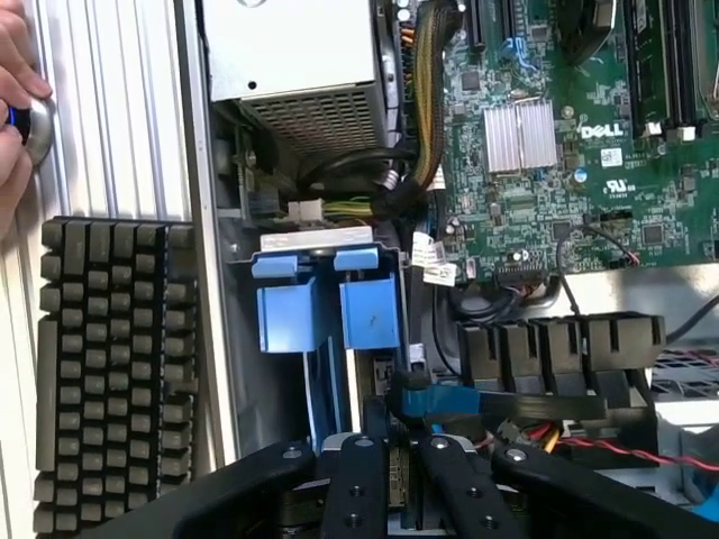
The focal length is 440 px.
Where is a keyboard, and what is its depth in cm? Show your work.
Location: (114, 371)
Opposite edges: (38, 377), (197, 381)
Apparent size = √((197 − 38)² + (381 − 377)²) = 159 px
Physical size ≈ 12.1 cm
Distance from the camera = focal length × physical size / apparent size = 440 × 12.1 / 159 = 33.5 cm
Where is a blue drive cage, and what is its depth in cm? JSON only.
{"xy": [325, 308], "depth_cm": 19.6}
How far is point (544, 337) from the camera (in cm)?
23.0
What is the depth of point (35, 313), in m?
0.362
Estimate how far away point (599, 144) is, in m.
0.293
